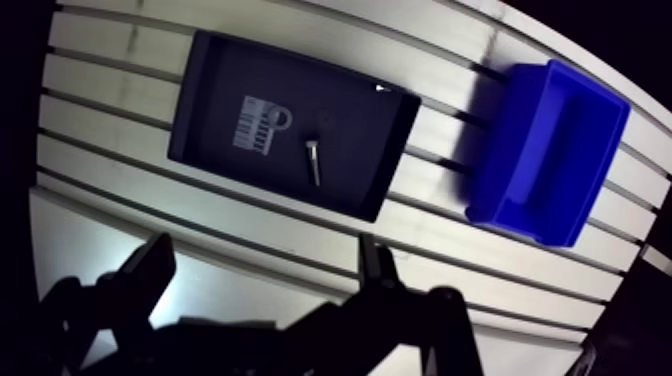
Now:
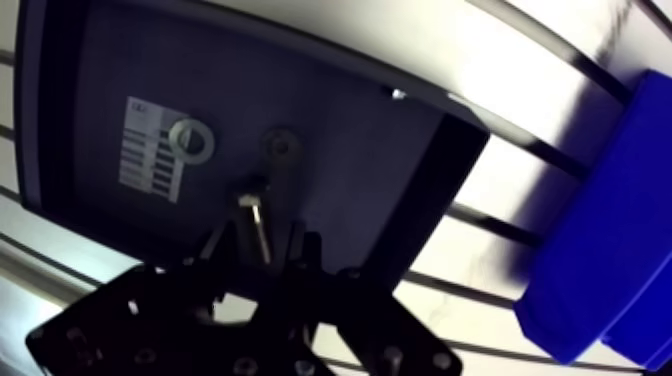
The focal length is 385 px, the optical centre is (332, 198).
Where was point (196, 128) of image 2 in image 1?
[282, 111]
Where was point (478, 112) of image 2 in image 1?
[422, 99]
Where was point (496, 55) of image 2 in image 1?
[425, 68]
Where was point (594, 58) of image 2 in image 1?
[480, 62]
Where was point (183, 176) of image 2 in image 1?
[273, 138]
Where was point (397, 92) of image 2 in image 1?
[378, 87]
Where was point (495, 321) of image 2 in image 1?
[460, 235]
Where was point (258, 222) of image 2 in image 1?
[314, 158]
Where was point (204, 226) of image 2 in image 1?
[281, 168]
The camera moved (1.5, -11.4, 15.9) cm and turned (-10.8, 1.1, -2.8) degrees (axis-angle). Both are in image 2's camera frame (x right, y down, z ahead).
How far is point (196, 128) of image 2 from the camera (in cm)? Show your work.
Same point in image 1: (282, 111)
Lens distortion: too large to triangulate
Depth ~ 16.5 cm
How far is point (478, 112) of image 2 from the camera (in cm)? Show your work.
Same point in image 1: (422, 99)
Lens distortion: too large to triangulate
Depth ~ 17.2 cm
